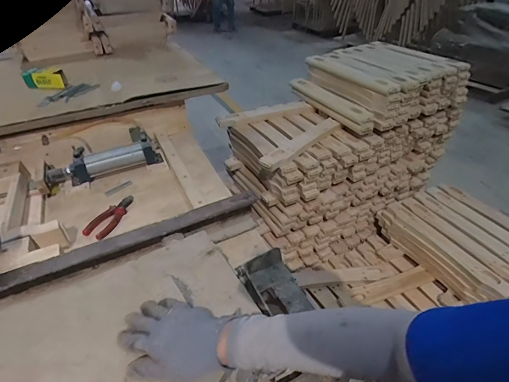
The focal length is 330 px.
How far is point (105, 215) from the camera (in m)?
0.819
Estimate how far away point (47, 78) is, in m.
1.110
